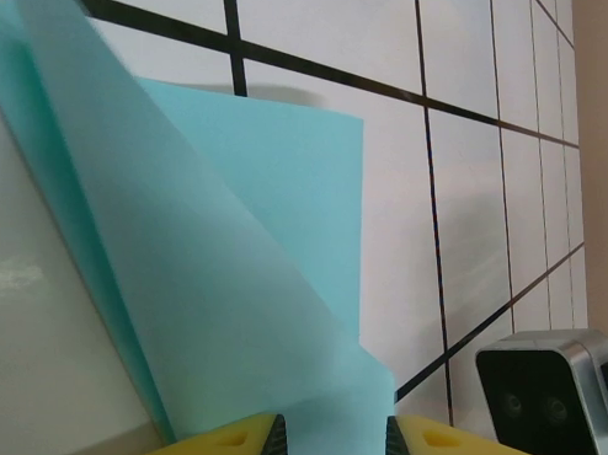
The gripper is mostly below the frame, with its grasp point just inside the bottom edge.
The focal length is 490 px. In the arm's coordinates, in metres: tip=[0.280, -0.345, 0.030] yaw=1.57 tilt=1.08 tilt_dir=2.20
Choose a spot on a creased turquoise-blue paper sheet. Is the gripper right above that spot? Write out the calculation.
Creased turquoise-blue paper sheet: pixel (201, 268)
Going straight down, the gripper lands at: (251, 421)
Error right in the image ≈ -0.021 m
Error up in the image ≈ 0.032 m
Image right, in the arm's axes = (cos(yaw), sin(yaw)) = (cos(1.57), sin(1.57)) = (0.001, 1.000)
Image up, in the arm's axes = (-sin(yaw), cos(yaw)) = (-1.000, 0.001)
Move = error right * image right + error up * image up = -0.021 * (0.001, 1.000) + 0.032 * (-1.000, 0.001) = (-0.032, -0.021) m
Target = tip + move = (0.280, -0.345) + (-0.032, -0.021) = (0.248, -0.366) m
Length of the move = sqrt((-0.032)^2 + (-0.021)^2) = 0.038 m
Lined up (within 0.02 m)? 0.038 >= 0.02, so no
